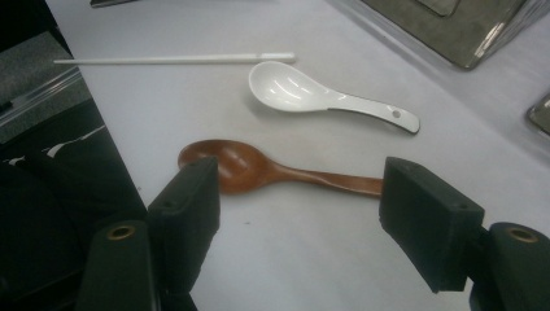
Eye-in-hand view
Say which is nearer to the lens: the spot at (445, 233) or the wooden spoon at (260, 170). spot at (445, 233)
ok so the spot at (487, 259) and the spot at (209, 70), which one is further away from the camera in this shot spot at (209, 70)
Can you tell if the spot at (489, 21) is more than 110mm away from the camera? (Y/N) Y.
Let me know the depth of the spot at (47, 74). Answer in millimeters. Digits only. 1237
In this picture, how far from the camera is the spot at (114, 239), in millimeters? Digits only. 65
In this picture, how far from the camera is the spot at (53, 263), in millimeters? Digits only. 219
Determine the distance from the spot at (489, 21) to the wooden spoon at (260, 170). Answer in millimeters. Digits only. 186
